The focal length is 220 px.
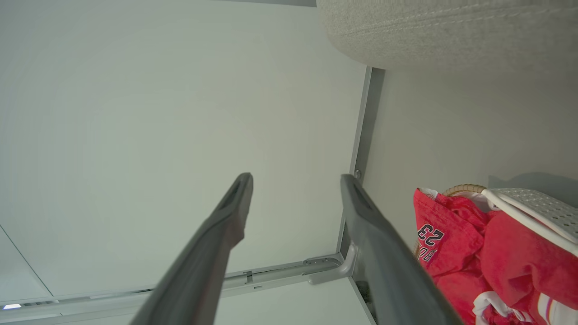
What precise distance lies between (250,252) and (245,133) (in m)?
0.464

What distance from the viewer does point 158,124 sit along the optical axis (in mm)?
570

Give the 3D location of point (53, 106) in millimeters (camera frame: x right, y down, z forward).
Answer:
(-562, -173, 489)

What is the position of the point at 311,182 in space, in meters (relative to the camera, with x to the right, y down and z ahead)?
(0.074, 0.008, 0.757)

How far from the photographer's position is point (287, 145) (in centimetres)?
67.9

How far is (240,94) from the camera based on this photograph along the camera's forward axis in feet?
1.928

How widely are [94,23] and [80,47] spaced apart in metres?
0.061

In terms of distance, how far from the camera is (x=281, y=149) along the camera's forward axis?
0.680m

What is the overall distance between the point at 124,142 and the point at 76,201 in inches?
9.22

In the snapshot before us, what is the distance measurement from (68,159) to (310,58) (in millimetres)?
689

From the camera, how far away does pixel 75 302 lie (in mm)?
742

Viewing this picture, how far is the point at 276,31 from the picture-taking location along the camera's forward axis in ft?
1.781

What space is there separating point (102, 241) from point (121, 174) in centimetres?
25.7

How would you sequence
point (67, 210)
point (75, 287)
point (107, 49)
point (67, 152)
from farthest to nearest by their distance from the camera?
point (75, 287) → point (67, 210) → point (67, 152) → point (107, 49)

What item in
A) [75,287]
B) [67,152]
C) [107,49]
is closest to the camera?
[107,49]

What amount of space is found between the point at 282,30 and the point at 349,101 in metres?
0.266

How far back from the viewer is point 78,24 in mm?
440

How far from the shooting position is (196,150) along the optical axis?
24.59 inches

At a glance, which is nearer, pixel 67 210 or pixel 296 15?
pixel 296 15

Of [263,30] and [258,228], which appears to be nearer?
[263,30]

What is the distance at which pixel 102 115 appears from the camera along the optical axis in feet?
1.730

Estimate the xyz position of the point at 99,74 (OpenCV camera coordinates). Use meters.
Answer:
(-0.443, -0.244, 0.488)
